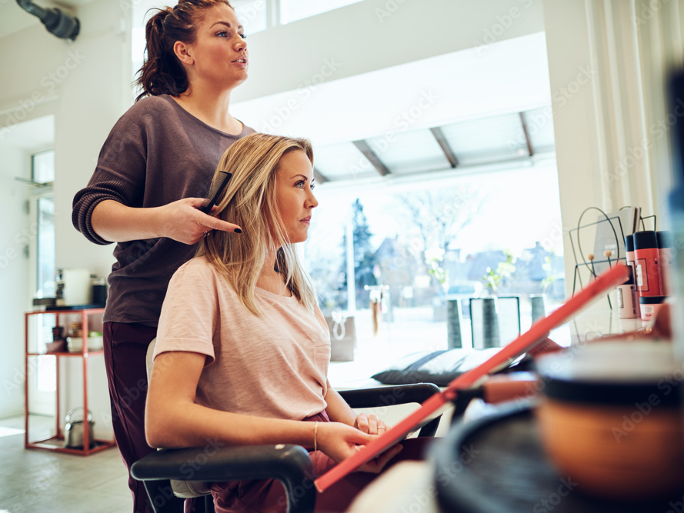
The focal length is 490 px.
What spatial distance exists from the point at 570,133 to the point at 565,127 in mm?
40

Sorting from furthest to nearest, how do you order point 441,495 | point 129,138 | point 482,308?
1. point 482,308
2. point 129,138
3. point 441,495

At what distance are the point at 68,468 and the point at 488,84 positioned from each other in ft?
12.5

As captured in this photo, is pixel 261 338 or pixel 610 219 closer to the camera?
pixel 261 338

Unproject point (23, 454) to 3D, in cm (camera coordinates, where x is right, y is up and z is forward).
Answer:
(-226, -140, 344)

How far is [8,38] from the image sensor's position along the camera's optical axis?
4452 millimetres

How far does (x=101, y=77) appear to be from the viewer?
3855 millimetres

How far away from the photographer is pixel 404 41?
10.2 feet

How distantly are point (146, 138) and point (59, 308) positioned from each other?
279 centimetres

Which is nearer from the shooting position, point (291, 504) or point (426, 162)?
point (291, 504)

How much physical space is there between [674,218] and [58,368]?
445 centimetres

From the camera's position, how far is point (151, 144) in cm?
127

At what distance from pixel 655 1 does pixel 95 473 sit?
13.0ft

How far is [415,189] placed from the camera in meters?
5.84

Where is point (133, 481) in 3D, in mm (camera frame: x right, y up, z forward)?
(-536, -577, 1250)

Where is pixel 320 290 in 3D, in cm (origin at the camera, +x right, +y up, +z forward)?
(-28, -43, 624)

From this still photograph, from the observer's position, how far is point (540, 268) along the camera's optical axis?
5.42m

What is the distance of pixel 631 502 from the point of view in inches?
8.4

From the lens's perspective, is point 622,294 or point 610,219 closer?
point 622,294

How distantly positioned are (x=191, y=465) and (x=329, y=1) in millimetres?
3514

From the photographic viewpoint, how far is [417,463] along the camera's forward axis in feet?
1.16

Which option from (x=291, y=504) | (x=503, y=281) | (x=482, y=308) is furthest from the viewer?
(x=503, y=281)

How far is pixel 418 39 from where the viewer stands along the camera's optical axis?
10.0 ft
